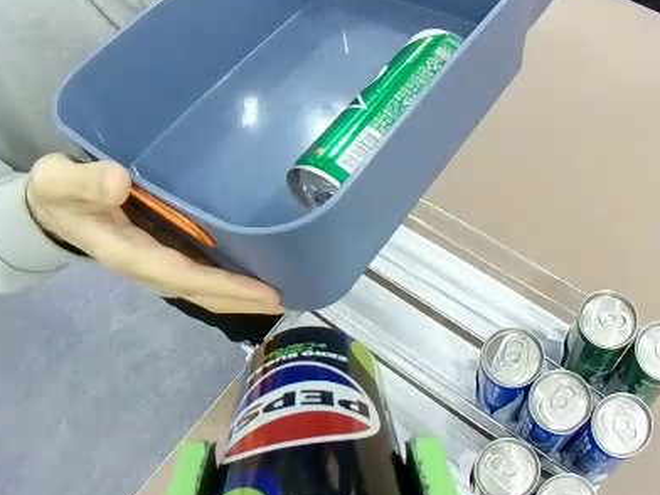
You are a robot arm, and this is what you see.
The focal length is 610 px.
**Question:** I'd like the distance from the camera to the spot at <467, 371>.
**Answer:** Roughly 601mm

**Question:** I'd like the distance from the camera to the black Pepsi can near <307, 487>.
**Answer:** Roughly 106mm

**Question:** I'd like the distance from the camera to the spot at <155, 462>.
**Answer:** Roughly 1532mm

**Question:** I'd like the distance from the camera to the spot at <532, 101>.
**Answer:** Roughly 754mm

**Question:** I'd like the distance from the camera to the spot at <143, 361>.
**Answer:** Roughly 1686mm

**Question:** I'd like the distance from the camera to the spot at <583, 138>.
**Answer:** Roughly 712mm

